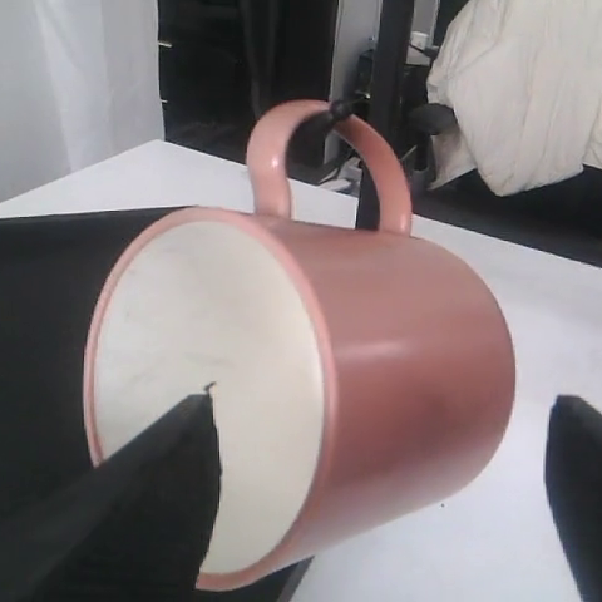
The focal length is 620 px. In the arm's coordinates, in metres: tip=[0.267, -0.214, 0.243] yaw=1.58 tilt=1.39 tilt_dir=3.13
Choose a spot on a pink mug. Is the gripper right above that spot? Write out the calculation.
Pink mug: pixel (405, 364)
Going straight down, the gripper lands at: (383, 467)
Offset right in the picture ≈ 0.004 m
Offset up in the picture ≈ 0.019 m
Picture right, in the arm's axes = (cos(yaw), sin(yaw)) = (cos(1.58), sin(1.58)) = (-0.009, 1.000)
Picture up, in the arm's axes = (-sin(yaw), cos(yaw)) = (-1.000, -0.009)
Move = offset right · picture right + offset up · picture up = 0.004 · (-0.009, 1.000) + 0.019 · (-1.000, -0.009) = (-0.019, 0.004) m
Goal = tip + move = (0.267, -0.214) + (-0.019, 0.004) = (0.248, -0.210) m
Distance to move = √((-0.019)² + 0.004²) = 0.019 m
Lined up (within 0.02 m)? 0.019 < 0.02, so yes
